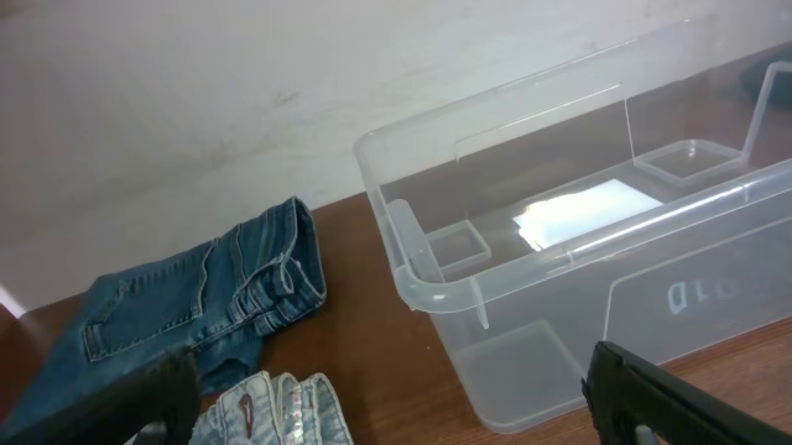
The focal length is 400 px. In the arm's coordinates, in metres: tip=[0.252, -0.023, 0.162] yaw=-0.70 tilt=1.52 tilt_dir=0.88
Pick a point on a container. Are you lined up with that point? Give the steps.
Container: pixel (582, 197)
Spot straight below the gripper: below the picture
Offset right in the picture ≈ 0.162 m
Offset up in the picture ≈ 0.330 m
Picture right, in the arm's axes = (cos(yaw), sin(yaw)) = (cos(-0.70), sin(-0.70)) = (0.765, -0.644)
Picture up, in the arm's axes = (-sin(yaw), cos(yaw)) = (0.644, 0.765)
Move = offset right × picture right + offset up × picture up = 0.162 × (0.765, -0.644) + 0.330 × (0.644, 0.765) = (0.336, 0.148) m
Target = tip + move = (0.252, -0.023) + (0.336, 0.148) = (0.588, 0.125) m
Distance to move = √(0.336² + 0.148²) = 0.367 m
Lined up (within 0.02 m)? 0.367 ≥ 0.02, so no
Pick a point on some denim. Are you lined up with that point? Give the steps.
Denim: pixel (204, 300)
Spot straight below the gripper: below the picture
Offset right in the picture ≈ -0.241 m
Offset up in the picture ≈ 0.251 m
Picture right, in the arm's axes = (cos(yaw), sin(yaw)) = (cos(-0.70), sin(-0.70)) = (0.765, -0.644)
Picture up, in the arm's axes = (-sin(yaw), cos(yaw)) = (0.644, 0.765)
Move = offset right × picture right + offset up × picture up = -0.241 × (0.765, -0.644) + 0.251 × (0.644, 0.765) = (-0.023, 0.347) m
Target = tip + move = (0.252, -0.023) + (-0.023, 0.347) = (0.229, 0.324) m
Distance to move = √((-0.023)² + 0.347²) = 0.348 m
Lined up (within 0.02 m)? 0.348 ≥ 0.02, so no
